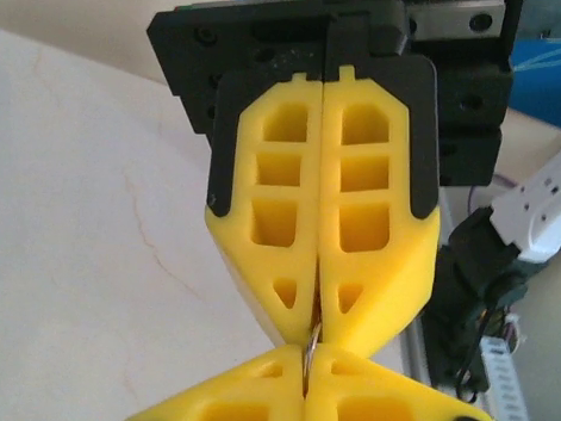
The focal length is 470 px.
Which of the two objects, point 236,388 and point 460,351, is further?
point 460,351

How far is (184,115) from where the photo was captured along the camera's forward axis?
627 millimetres

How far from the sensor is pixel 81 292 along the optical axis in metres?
0.42

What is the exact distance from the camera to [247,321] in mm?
461

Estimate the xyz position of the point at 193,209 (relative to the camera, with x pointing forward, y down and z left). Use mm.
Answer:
(529, -2, 97)

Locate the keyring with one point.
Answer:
(311, 347)

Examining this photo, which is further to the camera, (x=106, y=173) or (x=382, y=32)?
(x=106, y=173)

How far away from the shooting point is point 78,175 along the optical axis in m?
0.51

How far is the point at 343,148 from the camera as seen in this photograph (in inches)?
4.06

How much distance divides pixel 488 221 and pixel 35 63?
573mm

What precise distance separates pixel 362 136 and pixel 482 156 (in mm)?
58

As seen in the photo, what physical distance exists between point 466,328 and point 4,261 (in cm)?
46.6

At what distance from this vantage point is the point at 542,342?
580 millimetres

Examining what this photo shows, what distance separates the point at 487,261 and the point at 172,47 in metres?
0.42

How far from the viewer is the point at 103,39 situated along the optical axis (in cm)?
68.2

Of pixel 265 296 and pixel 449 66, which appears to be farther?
pixel 449 66

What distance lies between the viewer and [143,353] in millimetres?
408

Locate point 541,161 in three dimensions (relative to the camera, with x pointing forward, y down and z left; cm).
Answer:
(77.7, -8.3, -44.6)
